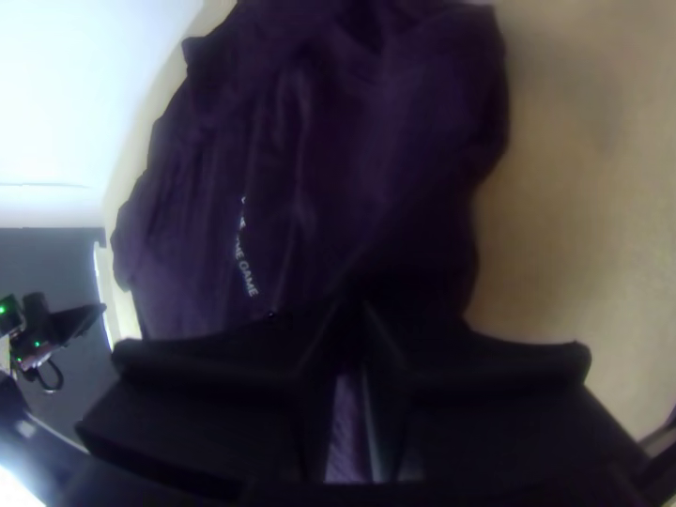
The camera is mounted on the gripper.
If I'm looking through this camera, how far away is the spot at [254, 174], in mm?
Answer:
193 mm.
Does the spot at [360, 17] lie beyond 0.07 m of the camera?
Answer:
Yep
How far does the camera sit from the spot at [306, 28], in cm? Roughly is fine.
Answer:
It's about 16 cm away.
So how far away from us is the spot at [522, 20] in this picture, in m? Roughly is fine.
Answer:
It's roughly 0.10 m from the lens.
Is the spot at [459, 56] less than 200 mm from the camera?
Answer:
Yep
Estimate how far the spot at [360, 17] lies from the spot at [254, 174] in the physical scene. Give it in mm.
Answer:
roughly 114 mm
